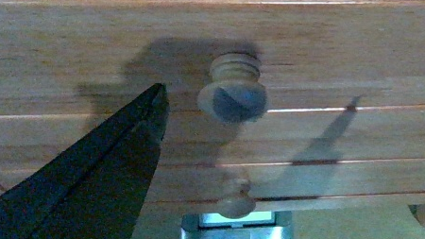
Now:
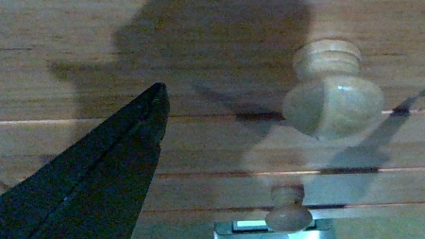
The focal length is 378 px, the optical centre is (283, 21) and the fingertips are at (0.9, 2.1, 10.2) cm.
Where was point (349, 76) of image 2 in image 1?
[242, 79]
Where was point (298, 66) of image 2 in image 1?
[212, 72]
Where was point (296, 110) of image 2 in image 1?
[207, 104]
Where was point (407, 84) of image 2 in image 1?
[304, 87]
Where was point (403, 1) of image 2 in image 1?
[281, 27]
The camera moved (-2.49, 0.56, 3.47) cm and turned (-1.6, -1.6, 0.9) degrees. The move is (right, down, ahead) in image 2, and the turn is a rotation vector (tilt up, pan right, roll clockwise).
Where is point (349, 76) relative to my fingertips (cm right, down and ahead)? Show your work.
In image 1: (242, 79)
Lens distortion: small
Corrected for the turn = (242, 79) rotated by (1.6, 1.6, -0.9) degrees = (254, 69)
Shift in x = 254 - 349 = -95 px
Pixels from centre = 254 - 283 = -29 px
Depth = (focal length * move right - pixels from centre * move ahead) / shift = (378 * (-2.49) - (-29) * 3.47) / (-95) = (-941.22 - (-100.63)) / (-95) = -840.59 / (-95) = 8.8 cm
Right of the camera = (x - centre x) * depth / focal length = (349 - 283) * 8.8 / 378 = 1.5 cm
Down from the camera = (y - centre y) * depth / focal length = (76 - 21) * 8.8 / 378 = 1.3 cm
Offset = (right, down, depth) - fingertips = (1.5, 1.3, 8.8) - (0.9, 2.1, 10.2) = (0.6, -0.8, -1.4) cm
Would the fingertips close on that exact spot? maybe
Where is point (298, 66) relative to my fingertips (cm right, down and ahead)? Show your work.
In image 1: (212, 72)
Lens distortion: small
Corrected for the turn = (212, 72) rotated by (1.6, 1.6, -0.9) degrees = (224, 62)
Shift in x = 224 - 298 = -74 px
Pixels from centre = 224 - 283 = -59 px
Depth = (focal length * move right - pixels from centre * move ahead) / shift = (378 * (-2.49) - (-59) * 3.47) / (-74) = (-941.22 - (-204.73)) / (-74) = -736.49 / (-74) = 10.0 cm
Right of the camera = (x - centre x) * depth / focal length = (298 - 283) * 10.0 / 378 = 0.4 cm
Down from the camera = (y - centre y) * depth / focal length = (66 - 21) * 10.0 / 378 = 1.2 cm
Offset = (right, down, depth) - fingertips = (0.4, 1.2, 10.0) - (0.9, 2.1, 10.2) = (-0.5, -0.9, -0.2) cm
Would the fingertips close on that exact spot? yes
